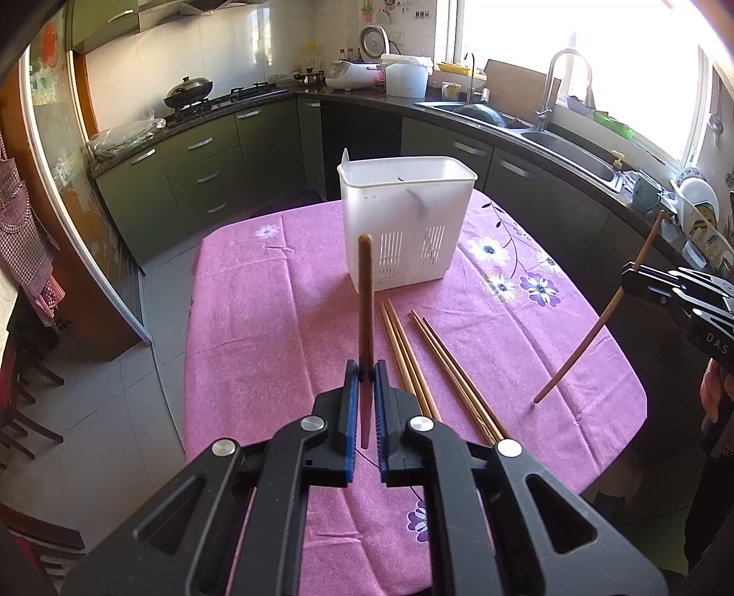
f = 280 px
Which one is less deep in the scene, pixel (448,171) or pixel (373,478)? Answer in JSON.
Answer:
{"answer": "pixel (373,478)"}
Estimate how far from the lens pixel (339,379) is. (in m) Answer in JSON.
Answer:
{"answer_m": 0.287}
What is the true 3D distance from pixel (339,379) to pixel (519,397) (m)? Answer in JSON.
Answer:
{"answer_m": 0.202}
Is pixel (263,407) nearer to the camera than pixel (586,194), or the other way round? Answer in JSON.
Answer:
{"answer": "pixel (263,407)"}
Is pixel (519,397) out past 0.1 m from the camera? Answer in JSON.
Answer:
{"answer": true}
